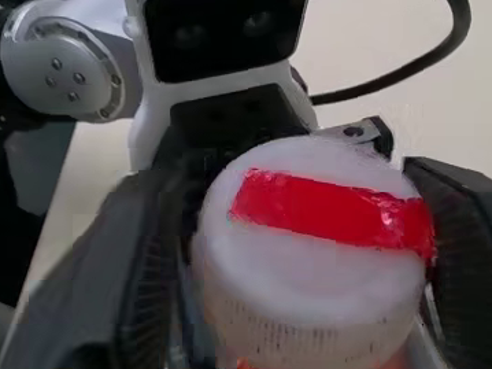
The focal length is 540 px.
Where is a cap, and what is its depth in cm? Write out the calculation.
Pixel: (309, 235)
Edges: (197, 231), (421, 291)
Size in pixels = √((421 − 197)² + (291 − 231)²) = 232 px
Physical size ≈ 3.6 cm
Depth = focal length × physical size ÷ size in pixels = 540 × 3.6 ÷ 232 = 8.4 cm
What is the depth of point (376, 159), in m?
0.095
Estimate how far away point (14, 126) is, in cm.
29.9
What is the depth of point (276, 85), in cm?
16.2
